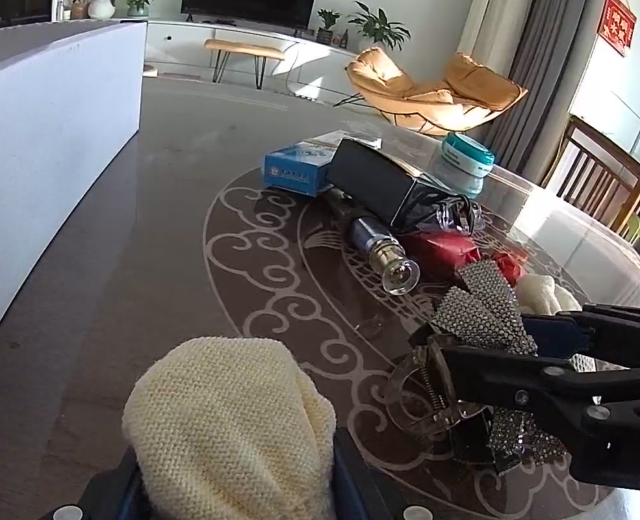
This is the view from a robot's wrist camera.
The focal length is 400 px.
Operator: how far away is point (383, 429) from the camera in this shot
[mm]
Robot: 146 mm.
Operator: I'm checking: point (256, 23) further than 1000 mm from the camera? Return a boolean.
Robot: True
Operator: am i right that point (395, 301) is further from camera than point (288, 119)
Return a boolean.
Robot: False
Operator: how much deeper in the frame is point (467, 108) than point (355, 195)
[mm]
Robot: 1642 mm.
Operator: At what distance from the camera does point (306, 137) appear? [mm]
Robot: 383 mm.
